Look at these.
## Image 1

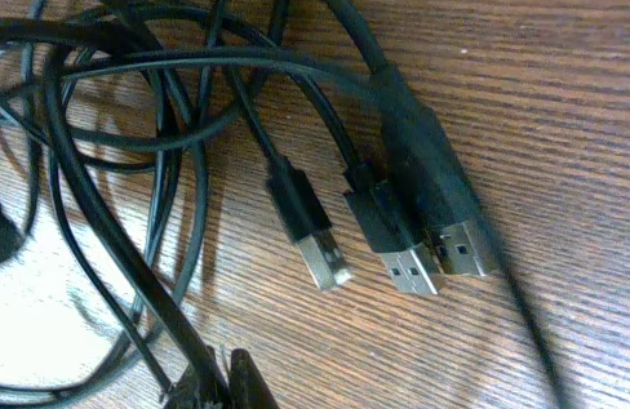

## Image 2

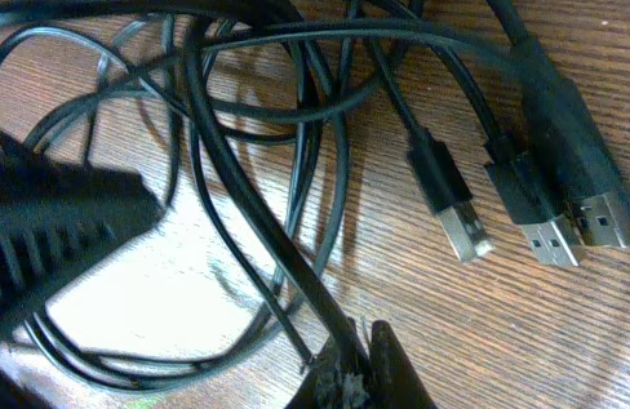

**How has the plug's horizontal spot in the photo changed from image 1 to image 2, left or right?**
Right

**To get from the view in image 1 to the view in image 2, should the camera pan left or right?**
Left

